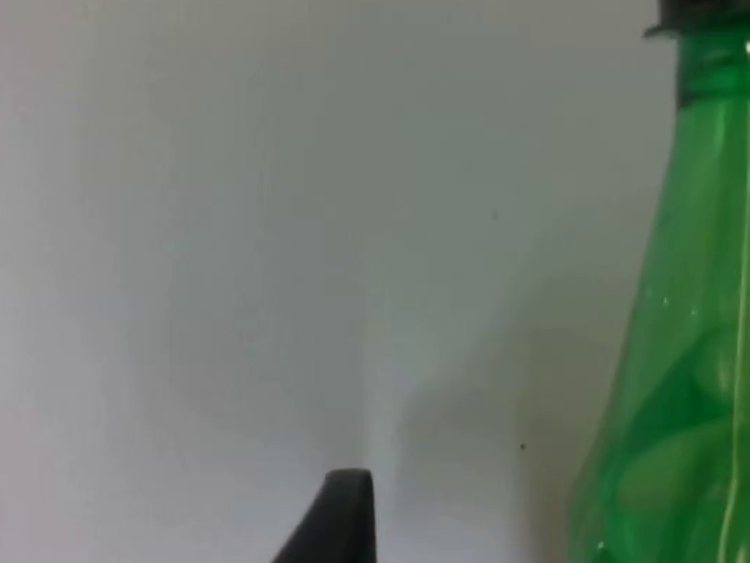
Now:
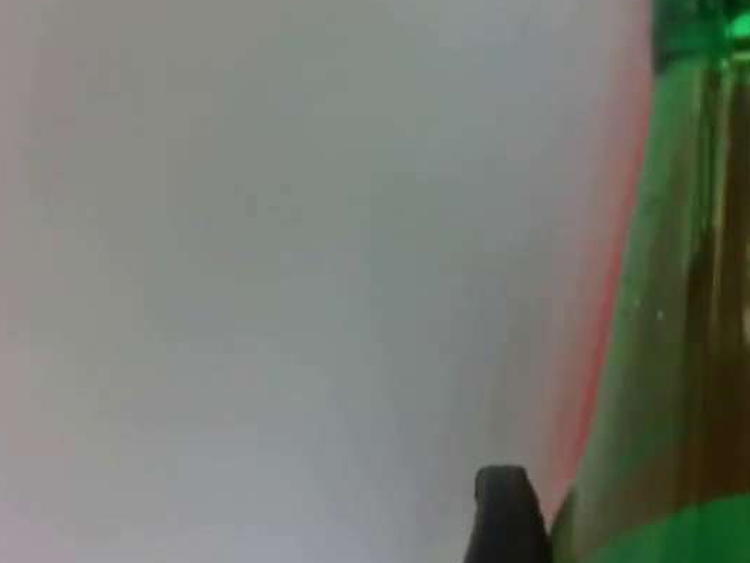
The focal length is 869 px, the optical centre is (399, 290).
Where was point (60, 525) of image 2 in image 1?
[237, 294]
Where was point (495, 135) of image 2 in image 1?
out of view
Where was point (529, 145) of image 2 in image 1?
out of view
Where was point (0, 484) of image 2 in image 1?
[152, 225]
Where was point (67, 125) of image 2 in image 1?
out of view
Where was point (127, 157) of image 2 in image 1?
out of view
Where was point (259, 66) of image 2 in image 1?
out of view
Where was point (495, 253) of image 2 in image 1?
out of view
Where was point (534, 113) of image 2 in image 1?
out of view
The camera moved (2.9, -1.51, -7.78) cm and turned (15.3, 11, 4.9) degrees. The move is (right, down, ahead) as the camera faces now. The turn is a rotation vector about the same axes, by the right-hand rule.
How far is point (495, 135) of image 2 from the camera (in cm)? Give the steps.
In image 1: out of view, so can't triangulate
Depth by eye ~ 21.6 cm
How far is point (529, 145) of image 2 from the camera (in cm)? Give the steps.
In image 1: out of view, so can't triangulate
Depth by eye ~ 21.8 cm
